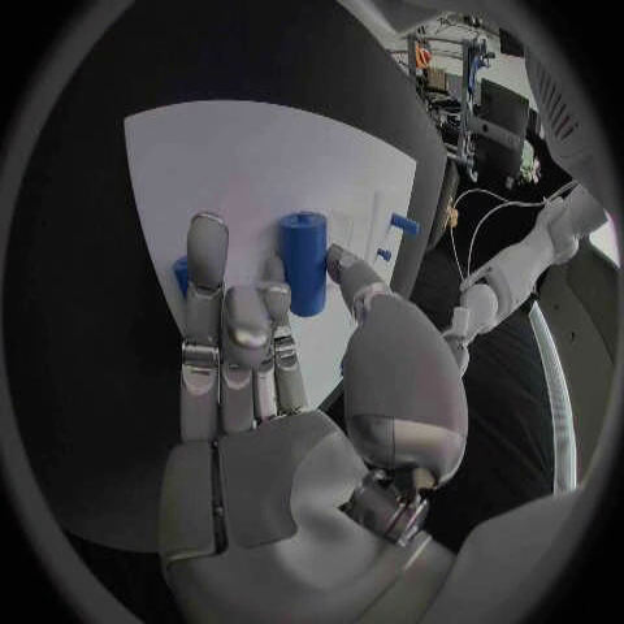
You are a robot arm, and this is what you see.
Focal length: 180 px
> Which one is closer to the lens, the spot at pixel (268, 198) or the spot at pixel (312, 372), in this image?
From the camera's viewpoint, the closer of the spot at pixel (268, 198) and the spot at pixel (312, 372) is the spot at pixel (268, 198).
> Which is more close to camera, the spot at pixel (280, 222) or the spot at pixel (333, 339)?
For the spot at pixel (280, 222) versus the spot at pixel (333, 339), closer to the camera is the spot at pixel (280, 222).
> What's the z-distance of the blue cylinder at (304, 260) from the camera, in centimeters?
The blue cylinder at (304, 260) is at a depth of 11.2 centimetres.
